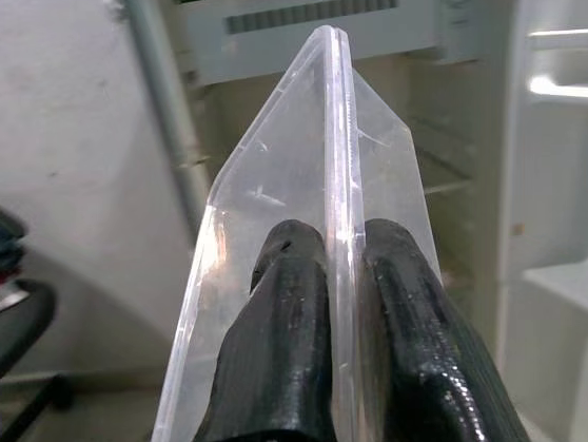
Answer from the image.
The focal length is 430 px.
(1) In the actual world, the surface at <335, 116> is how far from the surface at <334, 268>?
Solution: 44 mm
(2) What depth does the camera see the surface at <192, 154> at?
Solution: 494 mm
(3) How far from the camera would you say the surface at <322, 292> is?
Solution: 68 mm
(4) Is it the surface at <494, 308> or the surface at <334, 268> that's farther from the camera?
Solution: the surface at <494, 308>
